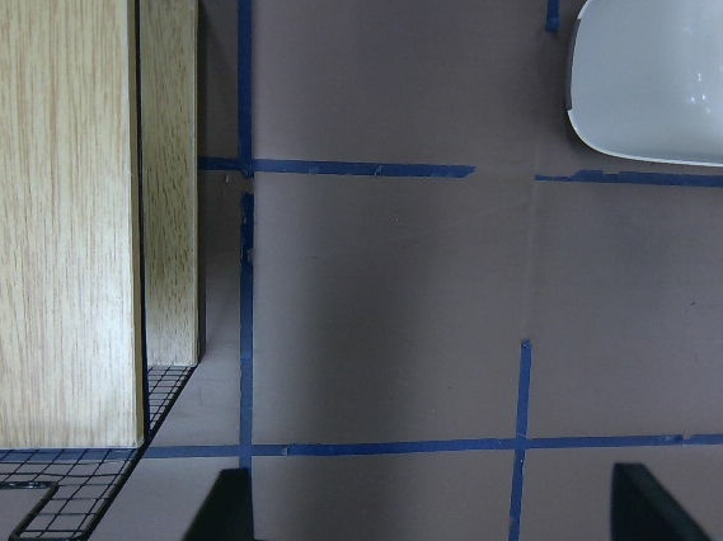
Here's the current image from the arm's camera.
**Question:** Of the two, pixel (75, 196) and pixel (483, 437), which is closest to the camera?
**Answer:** pixel (75, 196)

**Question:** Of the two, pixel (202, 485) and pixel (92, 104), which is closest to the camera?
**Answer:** pixel (92, 104)

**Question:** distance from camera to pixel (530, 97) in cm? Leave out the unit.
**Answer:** 47.4

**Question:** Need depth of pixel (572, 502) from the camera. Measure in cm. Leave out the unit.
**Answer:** 53.5

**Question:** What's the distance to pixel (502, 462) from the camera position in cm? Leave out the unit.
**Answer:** 52.3

